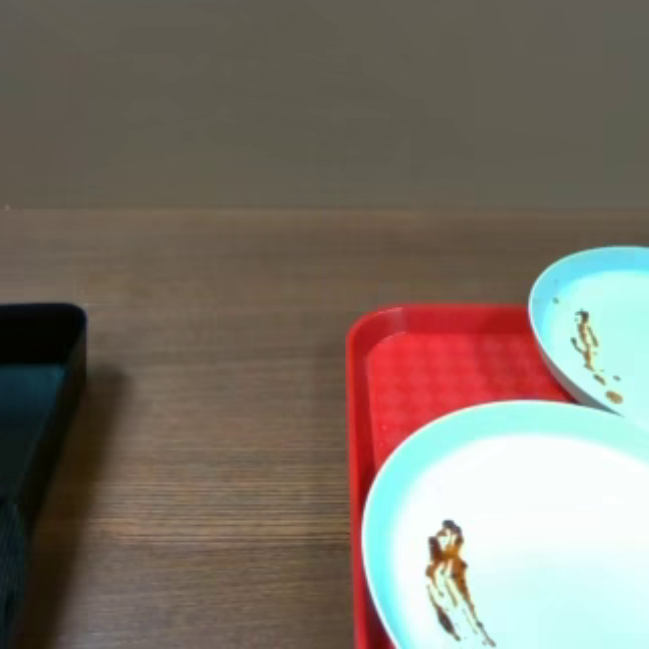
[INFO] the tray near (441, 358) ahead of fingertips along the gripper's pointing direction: 28 cm.
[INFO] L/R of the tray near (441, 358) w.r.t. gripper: Right.
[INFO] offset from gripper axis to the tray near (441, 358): Right by 6 cm, down by 15 cm.
